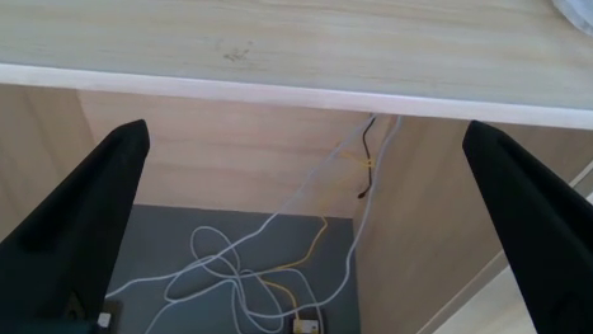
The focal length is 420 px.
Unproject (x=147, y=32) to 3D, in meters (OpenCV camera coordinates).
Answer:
(-0.108, -0.098, 0.296)

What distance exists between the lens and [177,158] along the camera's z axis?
1057 mm

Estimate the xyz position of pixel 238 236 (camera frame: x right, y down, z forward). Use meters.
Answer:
(-0.172, 0.204, 1.225)

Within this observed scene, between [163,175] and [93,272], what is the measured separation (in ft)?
3.525

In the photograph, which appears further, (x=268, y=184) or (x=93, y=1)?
(x=268, y=184)

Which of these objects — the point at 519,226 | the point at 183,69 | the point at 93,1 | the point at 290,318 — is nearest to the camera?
the point at 519,226

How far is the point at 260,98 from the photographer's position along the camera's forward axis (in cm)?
27.6

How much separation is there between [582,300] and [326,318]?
1.103m

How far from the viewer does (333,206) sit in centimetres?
122.0

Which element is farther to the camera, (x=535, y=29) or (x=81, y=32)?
(x=535, y=29)

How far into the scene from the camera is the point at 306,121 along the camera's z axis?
0.952 m

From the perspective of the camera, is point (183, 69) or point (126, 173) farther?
point (183, 69)

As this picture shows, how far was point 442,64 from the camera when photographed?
31.4 centimetres

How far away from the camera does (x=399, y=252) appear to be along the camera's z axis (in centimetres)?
87.6

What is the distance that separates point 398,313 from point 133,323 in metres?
0.685

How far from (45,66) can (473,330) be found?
70.6 centimetres

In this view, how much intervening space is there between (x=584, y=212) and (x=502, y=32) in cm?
30.7

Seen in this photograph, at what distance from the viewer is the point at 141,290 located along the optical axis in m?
1.141

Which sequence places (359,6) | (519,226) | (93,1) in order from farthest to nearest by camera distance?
(359,6) > (93,1) > (519,226)

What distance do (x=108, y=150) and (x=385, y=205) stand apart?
900 mm

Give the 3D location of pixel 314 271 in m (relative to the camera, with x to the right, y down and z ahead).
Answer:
(0.047, 0.289, 1.181)

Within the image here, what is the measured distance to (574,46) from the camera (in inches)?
13.92

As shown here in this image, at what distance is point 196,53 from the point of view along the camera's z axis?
0.933 feet
